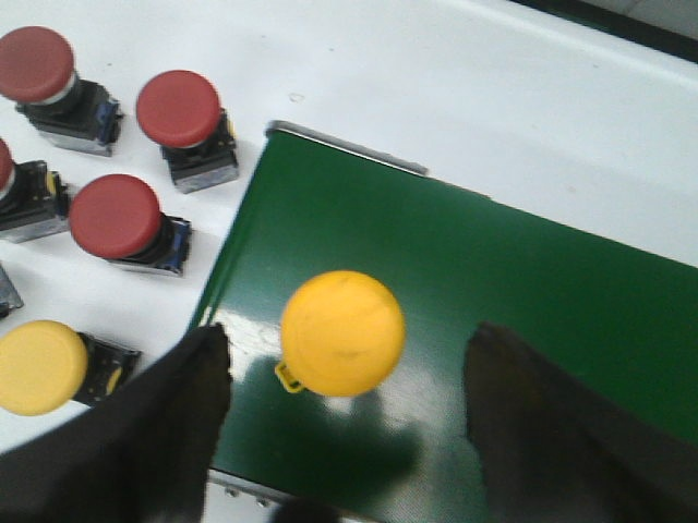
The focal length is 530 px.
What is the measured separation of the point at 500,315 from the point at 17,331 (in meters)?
0.203

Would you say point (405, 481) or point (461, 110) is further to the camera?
point (461, 110)

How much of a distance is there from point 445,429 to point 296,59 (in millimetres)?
236

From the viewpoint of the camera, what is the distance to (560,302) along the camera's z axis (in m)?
0.244

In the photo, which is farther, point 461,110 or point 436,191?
point 461,110

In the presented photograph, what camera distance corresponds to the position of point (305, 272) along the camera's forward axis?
0.239 metres

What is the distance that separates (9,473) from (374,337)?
0.330ft

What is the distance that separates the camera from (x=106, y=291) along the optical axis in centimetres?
29.8

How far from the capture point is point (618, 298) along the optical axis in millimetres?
246

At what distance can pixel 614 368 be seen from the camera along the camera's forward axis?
0.239 meters

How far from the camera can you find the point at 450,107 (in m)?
0.340

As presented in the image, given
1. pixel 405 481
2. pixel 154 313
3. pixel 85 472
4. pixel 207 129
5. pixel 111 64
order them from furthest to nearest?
1. pixel 111 64
2. pixel 154 313
3. pixel 207 129
4. pixel 405 481
5. pixel 85 472

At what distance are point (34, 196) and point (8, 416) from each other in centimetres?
11.6

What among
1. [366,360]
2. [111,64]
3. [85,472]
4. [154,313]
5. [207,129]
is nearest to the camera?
[85,472]

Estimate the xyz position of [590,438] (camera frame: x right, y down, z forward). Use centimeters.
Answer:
(3.3, 2.8, 7.5)

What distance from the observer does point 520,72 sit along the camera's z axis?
0.350m

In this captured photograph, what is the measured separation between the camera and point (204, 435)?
0.347ft

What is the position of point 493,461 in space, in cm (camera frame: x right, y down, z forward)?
(2.8, 4.4, 10.6)

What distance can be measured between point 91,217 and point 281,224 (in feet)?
0.266

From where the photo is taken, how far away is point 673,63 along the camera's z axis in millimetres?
361

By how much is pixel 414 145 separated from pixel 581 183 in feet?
0.349

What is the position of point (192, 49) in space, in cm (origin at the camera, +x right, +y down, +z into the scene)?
(-9.8, -11.7, 33.5)

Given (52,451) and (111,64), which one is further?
(111,64)
